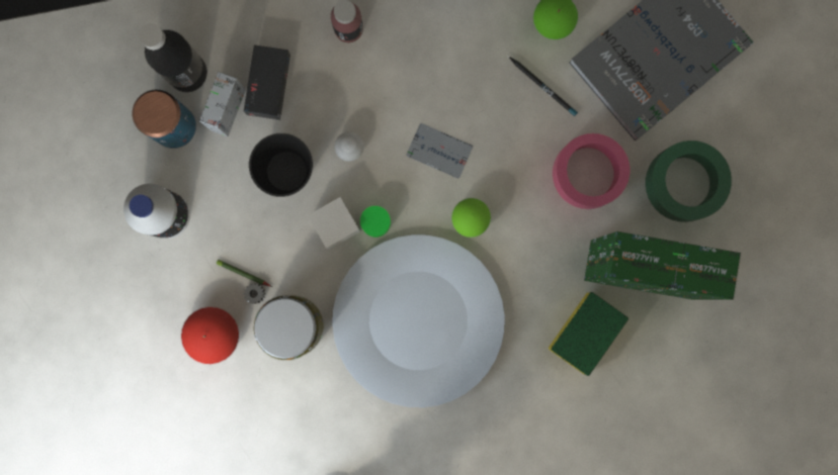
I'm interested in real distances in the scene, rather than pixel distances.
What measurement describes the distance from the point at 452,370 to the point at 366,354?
12.7 cm

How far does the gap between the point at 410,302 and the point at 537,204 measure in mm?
235

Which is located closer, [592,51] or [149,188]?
[149,188]

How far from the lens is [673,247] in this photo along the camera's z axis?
1419 millimetres

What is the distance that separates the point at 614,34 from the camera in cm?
162.4

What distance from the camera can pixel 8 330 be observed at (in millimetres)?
1618

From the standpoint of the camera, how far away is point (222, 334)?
1.55 meters

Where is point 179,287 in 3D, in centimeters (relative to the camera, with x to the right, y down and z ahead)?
(-35.0, 7.3, 162.4)

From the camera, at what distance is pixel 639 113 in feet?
5.31

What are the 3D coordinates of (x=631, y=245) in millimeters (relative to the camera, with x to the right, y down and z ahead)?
(272, 11, 1419)

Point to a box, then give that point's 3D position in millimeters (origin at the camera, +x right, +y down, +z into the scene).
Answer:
(222, 104), at (-273, -185, 1548)

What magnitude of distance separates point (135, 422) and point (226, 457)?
142 millimetres

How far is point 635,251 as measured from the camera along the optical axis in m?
1.42

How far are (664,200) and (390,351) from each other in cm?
45.0

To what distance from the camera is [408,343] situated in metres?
1.62

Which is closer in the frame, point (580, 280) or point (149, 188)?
point (149, 188)

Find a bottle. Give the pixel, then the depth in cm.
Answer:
(347,21), 154.8 cm

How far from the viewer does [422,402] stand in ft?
5.26
